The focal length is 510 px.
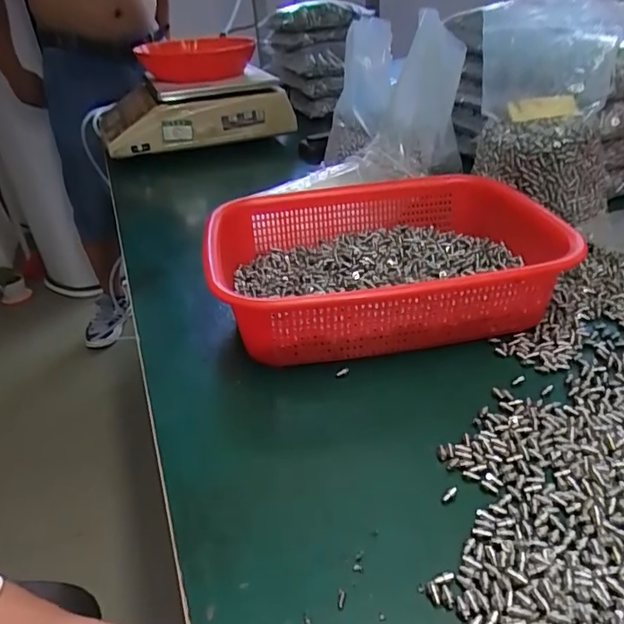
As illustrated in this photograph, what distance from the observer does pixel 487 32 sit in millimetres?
520

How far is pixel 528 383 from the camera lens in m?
0.361

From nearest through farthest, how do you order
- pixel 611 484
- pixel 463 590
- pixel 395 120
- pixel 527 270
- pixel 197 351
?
pixel 463 590, pixel 611 484, pixel 527 270, pixel 197 351, pixel 395 120

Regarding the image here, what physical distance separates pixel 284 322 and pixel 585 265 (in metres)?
0.311

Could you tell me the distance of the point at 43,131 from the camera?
1.926 meters

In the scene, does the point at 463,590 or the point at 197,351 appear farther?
the point at 197,351

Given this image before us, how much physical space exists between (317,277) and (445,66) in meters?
0.247

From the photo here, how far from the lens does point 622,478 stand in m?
0.283

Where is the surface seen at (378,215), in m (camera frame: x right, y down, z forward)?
(0.069, -0.101, 0.529)

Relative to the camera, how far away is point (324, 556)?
0.870 feet

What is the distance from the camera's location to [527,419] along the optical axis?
328mm

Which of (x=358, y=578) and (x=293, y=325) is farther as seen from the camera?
(x=293, y=325)

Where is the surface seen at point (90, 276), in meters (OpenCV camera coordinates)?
(-0.947, -0.151, 2.180)

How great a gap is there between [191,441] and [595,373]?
0.286 metres

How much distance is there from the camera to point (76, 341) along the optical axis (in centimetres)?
191.1

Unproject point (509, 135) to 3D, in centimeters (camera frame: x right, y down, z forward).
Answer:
(19.8, -17.8, 51.3)

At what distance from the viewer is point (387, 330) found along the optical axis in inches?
14.78

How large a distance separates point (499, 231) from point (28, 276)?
261.1 cm

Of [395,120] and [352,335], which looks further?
[395,120]

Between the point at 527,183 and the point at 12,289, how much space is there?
2.383 metres

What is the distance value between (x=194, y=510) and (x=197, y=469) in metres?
0.031

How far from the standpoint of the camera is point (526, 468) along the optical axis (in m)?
0.297

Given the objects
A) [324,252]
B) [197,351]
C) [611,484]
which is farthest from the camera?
[324,252]
